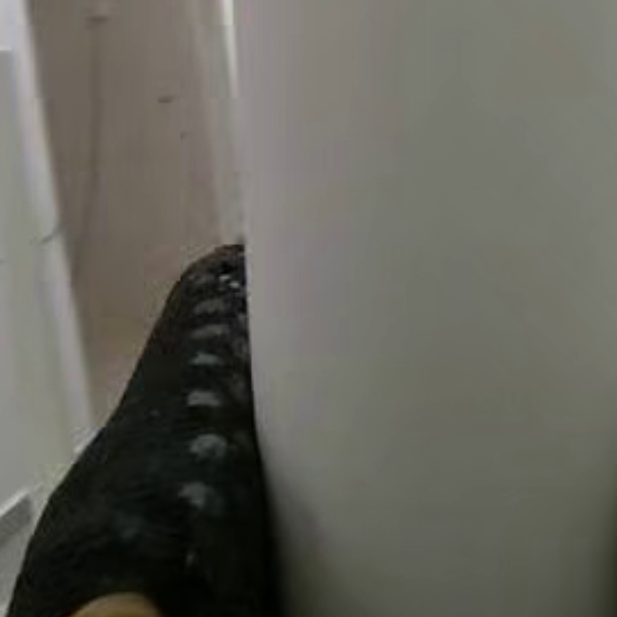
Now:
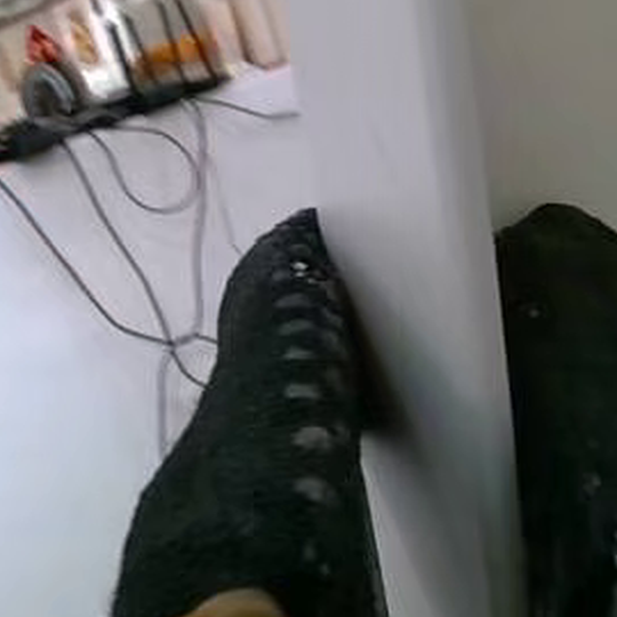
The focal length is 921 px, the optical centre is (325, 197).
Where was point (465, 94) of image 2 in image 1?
out of view
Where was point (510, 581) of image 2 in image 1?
on the gripper
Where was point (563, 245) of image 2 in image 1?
out of view
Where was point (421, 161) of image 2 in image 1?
out of view
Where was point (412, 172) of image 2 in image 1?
out of view
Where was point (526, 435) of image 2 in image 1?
on the gripper
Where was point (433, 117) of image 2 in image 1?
out of view
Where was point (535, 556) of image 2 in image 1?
on the gripper
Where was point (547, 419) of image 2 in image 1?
on the gripper
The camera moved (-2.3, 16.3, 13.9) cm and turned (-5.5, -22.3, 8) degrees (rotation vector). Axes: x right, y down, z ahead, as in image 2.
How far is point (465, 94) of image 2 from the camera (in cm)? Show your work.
Match in image 1: out of view, so can't triangulate
Depth by eye ≈ 6.1 cm
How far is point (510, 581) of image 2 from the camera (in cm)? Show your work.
Match in image 1: it moves with the camera, so can't triangulate
Depth by eye ≈ 6.8 cm
